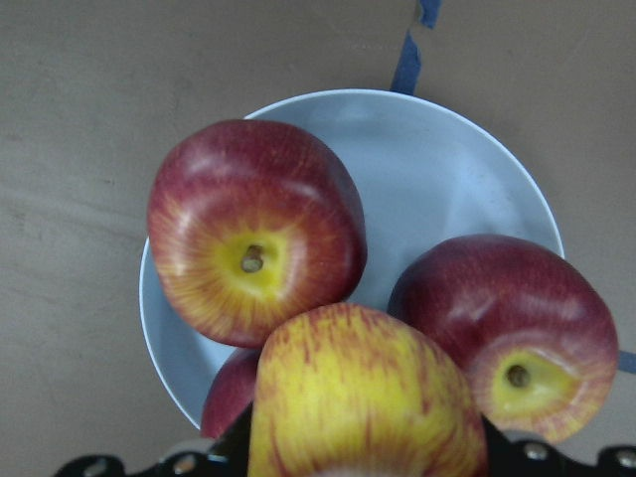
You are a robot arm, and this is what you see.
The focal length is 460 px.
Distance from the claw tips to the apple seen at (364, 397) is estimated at 63 millimetres.
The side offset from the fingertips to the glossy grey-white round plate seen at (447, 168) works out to 41 millimetres right.
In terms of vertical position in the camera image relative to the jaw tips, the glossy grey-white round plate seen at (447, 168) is further up.
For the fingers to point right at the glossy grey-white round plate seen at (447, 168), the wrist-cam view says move up.
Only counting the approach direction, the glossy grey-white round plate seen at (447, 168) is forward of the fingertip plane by 42 millimetres.
